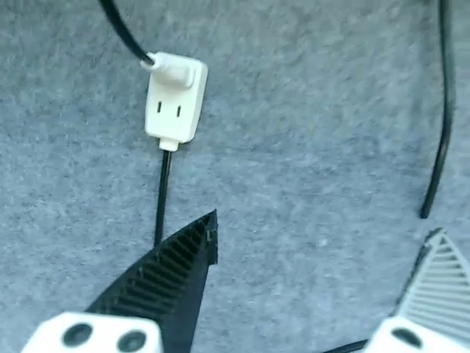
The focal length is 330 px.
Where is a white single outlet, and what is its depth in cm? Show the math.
Location: (172, 109)
Opposite edges: (147, 98), (201, 107)
Apparent size = sqrt((201 - 147)^2 + (107 - 98)^2) = 55 px
Real size: about 3.2 cm
Distance from the camera = focal length * real size / apparent size = 330 * 3.2 / 55 = 19.2 cm
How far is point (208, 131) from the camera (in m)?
0.21
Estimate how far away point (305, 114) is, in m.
0.20
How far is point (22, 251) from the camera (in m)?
0.25
